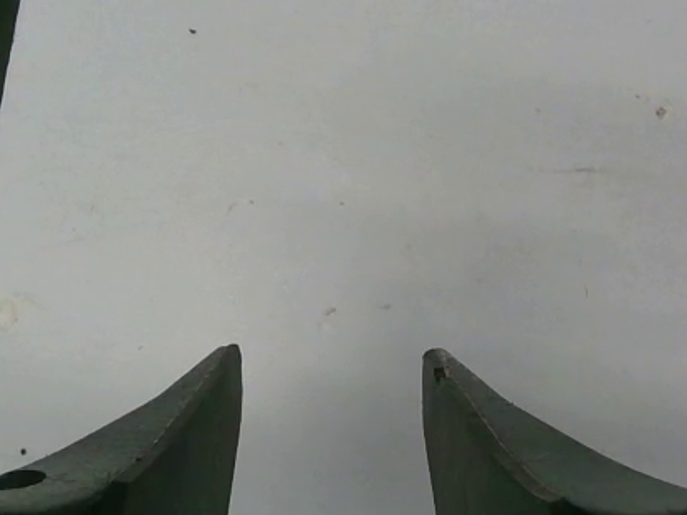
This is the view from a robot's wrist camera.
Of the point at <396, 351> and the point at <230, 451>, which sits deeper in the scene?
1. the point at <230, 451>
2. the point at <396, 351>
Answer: 2.
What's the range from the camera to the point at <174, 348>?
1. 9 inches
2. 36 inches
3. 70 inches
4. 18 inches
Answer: 1.
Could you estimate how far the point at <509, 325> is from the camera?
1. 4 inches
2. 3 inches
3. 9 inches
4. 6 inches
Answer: 3.
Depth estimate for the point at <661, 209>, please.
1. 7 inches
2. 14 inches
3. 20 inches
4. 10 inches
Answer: 4.
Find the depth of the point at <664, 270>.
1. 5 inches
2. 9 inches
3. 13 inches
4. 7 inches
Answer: 2.
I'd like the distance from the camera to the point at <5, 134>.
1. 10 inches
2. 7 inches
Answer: 1.
